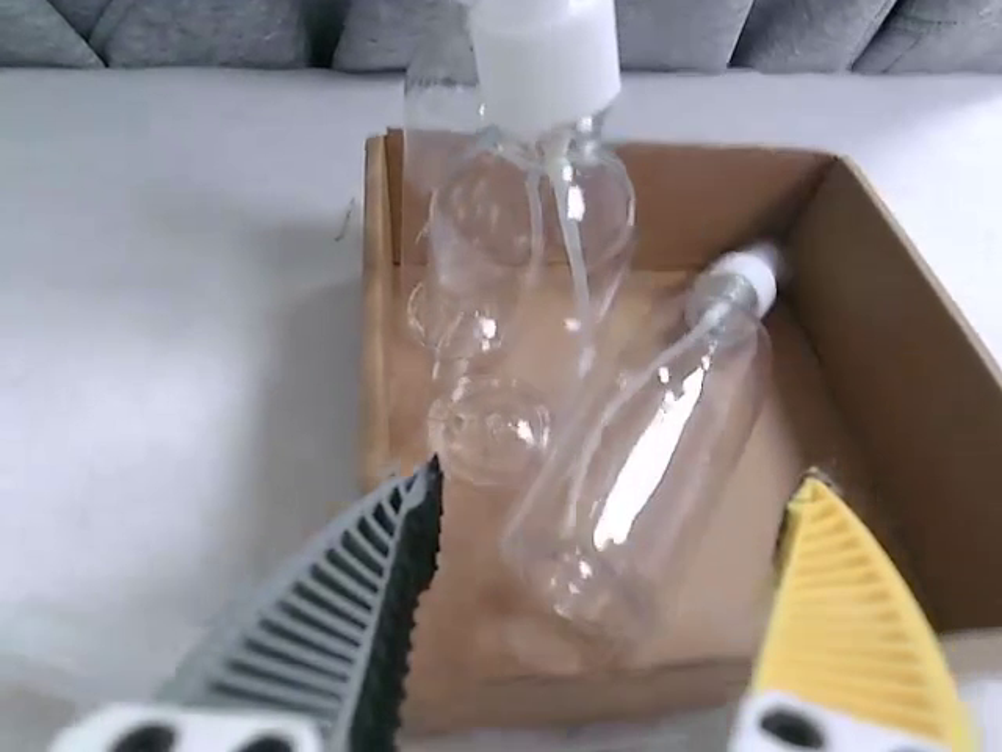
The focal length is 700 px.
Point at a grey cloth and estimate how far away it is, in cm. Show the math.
Position in the image: (791, 35)
Edges: (741, 36), (872, 36)
Span in pixels = 872 - 741 = 131 px
Physical span ~ 7.0 cm
Depth = focal length * physical span / span in pixels = 700 * 7.0 / 131 = 37.4 cm
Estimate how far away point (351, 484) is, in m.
0.19
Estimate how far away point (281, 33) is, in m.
0.32
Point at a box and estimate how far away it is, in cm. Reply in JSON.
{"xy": [885, 392], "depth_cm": 21.3}
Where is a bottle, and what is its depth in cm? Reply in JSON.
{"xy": [603, 531], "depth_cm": 18.3}
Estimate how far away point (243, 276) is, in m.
0.24
